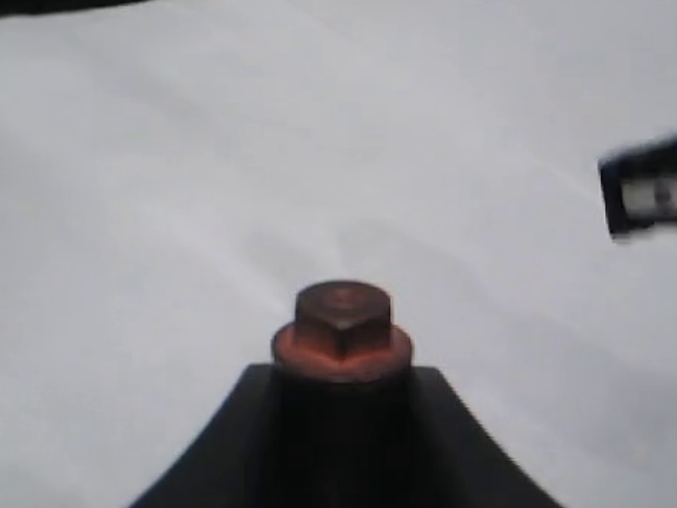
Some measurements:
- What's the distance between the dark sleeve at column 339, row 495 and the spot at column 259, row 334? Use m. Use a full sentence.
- The direct distance between the dark sleeve at column 339, row 495 and the spot at column 259, row 334 works out to 0.291 meters.
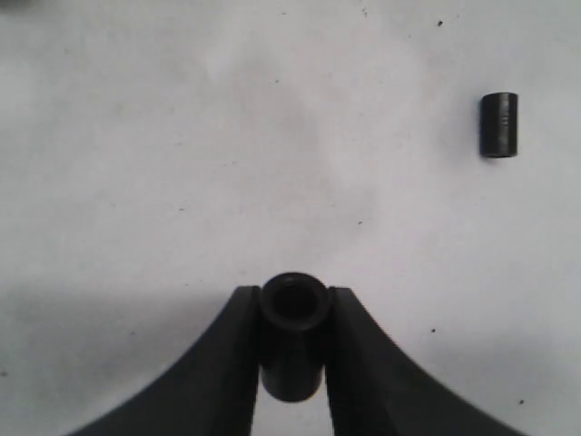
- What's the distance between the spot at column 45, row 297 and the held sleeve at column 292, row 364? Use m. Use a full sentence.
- The direct distance between the spot at column 45, row 297 and the held sleeve at column 292, row 364 works out to 0.076 meters.
